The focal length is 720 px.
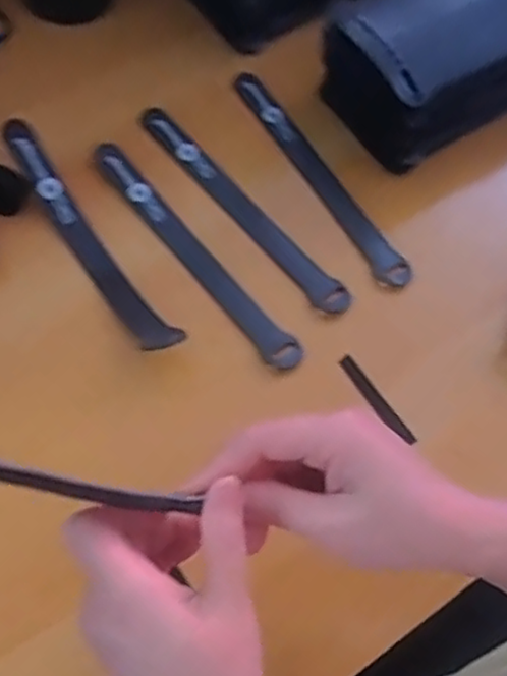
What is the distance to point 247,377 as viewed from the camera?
0.453 metres

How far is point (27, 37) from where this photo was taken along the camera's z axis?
582 millimetres

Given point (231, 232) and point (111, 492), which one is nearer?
point (111, 492)

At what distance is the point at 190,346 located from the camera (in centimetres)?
47.0

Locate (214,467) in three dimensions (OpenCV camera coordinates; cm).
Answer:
(-1.6, 5.6, 29.6)

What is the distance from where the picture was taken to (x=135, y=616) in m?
0.274

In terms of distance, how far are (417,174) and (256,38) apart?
0.159m

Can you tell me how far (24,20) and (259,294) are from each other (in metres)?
0.286

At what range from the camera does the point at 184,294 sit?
48.4cm

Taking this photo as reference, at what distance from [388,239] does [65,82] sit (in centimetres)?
25.9

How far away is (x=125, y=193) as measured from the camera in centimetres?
51.2

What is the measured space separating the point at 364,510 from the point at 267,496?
0.139 feet

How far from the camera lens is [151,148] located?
53.0 centimetres

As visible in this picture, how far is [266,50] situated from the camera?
0.572m

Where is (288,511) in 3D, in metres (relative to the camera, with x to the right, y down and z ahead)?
(0.015, 0.075, 0.297)

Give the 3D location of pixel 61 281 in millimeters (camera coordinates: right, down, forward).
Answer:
(-122, -32, 487)

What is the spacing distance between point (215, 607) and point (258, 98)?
1.297 ft

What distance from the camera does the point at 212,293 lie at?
0.480 m

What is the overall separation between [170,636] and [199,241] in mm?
285
